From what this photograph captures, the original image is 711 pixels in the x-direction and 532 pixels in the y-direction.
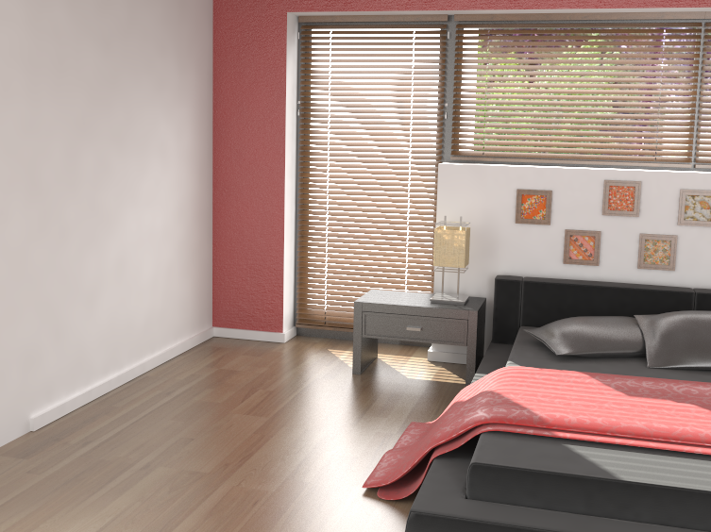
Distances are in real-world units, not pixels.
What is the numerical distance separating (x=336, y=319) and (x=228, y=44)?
6.25 ft

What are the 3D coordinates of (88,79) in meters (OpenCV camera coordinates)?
(-1.29, -0.90, 4.04)

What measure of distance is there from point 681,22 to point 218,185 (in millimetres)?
2984

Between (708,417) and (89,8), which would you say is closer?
(708,417)

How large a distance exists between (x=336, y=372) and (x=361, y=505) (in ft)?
5.68

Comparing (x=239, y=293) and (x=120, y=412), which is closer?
(x=120, y=412)

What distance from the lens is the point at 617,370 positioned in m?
3.88

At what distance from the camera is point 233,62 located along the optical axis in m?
5.30

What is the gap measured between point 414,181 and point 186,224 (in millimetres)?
1438

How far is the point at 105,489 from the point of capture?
3.23 meters

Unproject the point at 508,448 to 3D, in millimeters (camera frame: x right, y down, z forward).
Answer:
(525, 627, 2886)

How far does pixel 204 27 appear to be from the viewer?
5.19 meters

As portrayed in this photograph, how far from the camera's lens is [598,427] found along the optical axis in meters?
2.99

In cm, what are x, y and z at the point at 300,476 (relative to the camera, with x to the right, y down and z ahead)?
(-22, 84, 338)

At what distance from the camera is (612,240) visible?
474cm

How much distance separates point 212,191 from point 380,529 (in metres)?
3.06

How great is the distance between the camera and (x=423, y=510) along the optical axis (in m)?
2.68

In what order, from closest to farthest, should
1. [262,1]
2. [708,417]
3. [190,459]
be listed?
[708,417], [190,459], [262,1]

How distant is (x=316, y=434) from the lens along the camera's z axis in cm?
385

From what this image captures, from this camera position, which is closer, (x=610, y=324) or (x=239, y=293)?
(x=610, y=324)

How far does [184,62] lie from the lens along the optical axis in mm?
4969

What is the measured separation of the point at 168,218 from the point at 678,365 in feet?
9.48

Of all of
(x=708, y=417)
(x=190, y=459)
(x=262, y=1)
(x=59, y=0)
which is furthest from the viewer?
(x=262, y=1)
